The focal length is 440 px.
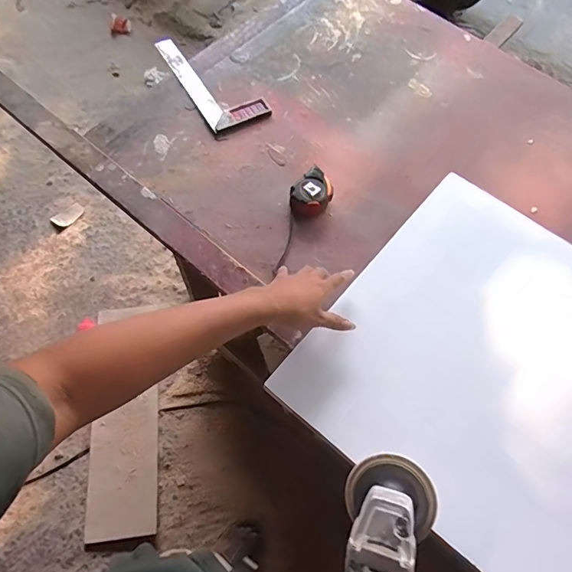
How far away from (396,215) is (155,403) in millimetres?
1098

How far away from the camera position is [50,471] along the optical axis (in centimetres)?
141.9

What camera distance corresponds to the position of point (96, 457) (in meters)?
1.406

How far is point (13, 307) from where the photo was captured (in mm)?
1666

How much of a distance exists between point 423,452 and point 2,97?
1009mm

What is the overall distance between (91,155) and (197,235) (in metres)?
0.282

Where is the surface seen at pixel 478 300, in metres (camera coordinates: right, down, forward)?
(0.328, 0.025, 0.742)

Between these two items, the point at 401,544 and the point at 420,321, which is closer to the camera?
the point at 401,544

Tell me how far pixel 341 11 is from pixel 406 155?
17.65 inches

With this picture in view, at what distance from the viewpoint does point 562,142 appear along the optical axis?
0.890 m

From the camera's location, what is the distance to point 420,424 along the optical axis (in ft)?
2.357

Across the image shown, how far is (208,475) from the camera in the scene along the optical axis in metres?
1.418

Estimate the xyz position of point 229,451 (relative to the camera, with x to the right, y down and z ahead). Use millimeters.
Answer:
(-187, 547, 1436)

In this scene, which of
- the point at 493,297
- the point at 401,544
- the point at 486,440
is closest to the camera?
the point at 401,544

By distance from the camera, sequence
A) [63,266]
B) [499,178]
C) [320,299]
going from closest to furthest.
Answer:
[320,299] < [499,178] < [63,266]

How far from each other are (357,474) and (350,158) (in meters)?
0.569

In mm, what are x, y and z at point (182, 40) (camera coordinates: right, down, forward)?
(-547, -1300, 2334)

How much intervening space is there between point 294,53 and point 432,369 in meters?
0.726

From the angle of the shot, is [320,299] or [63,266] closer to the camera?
[320,299]

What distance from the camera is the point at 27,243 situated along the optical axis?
5.901 feet

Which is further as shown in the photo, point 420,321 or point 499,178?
point 499,178

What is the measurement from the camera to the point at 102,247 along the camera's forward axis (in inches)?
68.60

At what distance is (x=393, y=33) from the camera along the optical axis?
1.009 m
